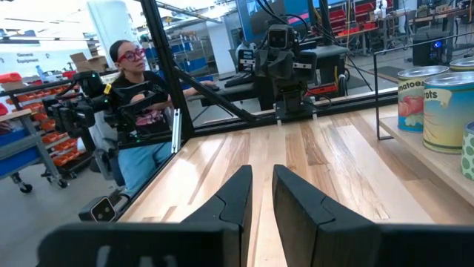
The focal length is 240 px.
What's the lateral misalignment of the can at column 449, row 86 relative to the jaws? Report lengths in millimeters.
Right by 255 millimeters

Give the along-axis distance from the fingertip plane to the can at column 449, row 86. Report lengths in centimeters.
21.2 centimeters

